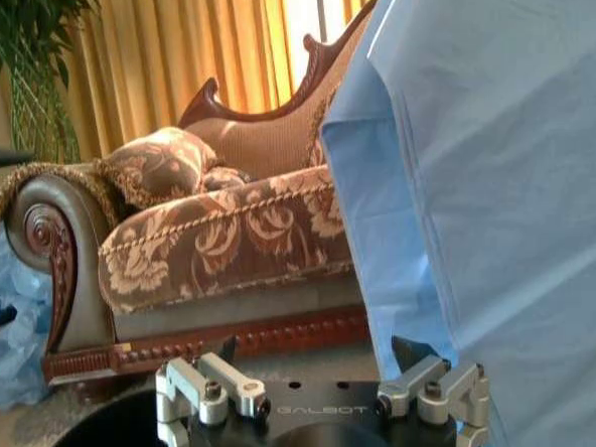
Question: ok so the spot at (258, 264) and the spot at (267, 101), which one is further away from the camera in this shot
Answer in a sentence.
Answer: I'd go with the spot at (267, 101).

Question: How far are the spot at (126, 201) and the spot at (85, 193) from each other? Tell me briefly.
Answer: 12.8 cm

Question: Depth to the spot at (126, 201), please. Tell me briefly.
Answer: Estimated at 110.9 cm.

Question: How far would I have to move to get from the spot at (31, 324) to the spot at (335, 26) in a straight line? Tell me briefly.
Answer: Just about 219.3 cm.

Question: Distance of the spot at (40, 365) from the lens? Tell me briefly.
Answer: Looks like 105.8 cm.

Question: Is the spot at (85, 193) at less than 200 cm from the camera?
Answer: yes

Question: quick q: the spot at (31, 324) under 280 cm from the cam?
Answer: yes

